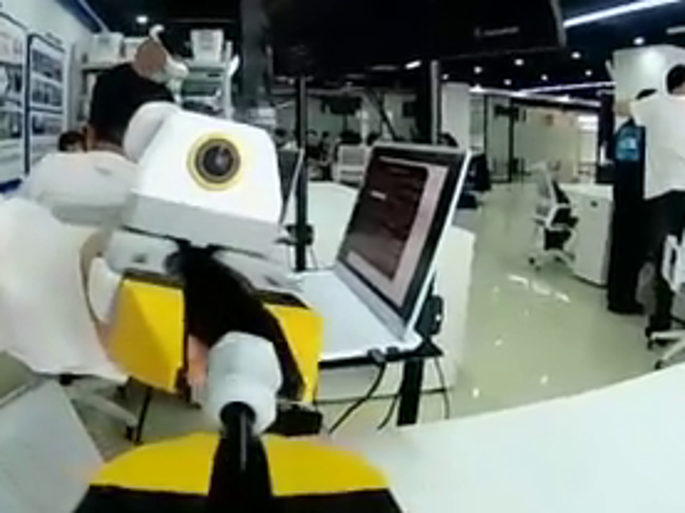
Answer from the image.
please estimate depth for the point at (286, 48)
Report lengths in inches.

The z-distance from the camera to the point at (286, 48) is 35.1 in.

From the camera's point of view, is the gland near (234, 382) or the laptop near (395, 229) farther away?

Of the two, the laptop near (395, 229) and the gland near (234, 382), the farther is the laptop.

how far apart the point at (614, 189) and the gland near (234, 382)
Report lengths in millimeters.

Going straight from the point at (614, 189) to the gland near (234, 382) covers 3822 mm.

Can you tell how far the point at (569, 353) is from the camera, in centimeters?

In this image, the depth of the point at (569, 353) is roughly 282.1 cm.

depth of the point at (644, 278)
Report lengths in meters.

Measured from the camera, the point at (644, 278) is 3.307 m away.

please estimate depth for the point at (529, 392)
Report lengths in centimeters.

In this image, the depth of the point at (529, 392) is roughly 239.1 cm.

